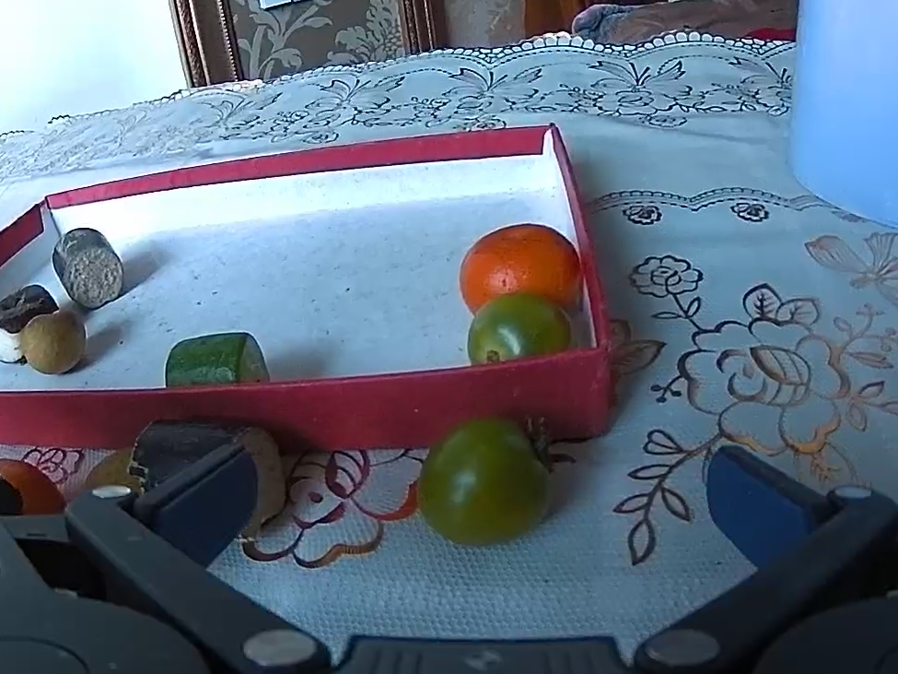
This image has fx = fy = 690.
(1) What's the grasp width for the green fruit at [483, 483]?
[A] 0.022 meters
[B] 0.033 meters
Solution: B
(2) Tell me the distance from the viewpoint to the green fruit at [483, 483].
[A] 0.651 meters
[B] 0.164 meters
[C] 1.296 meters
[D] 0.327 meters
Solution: B
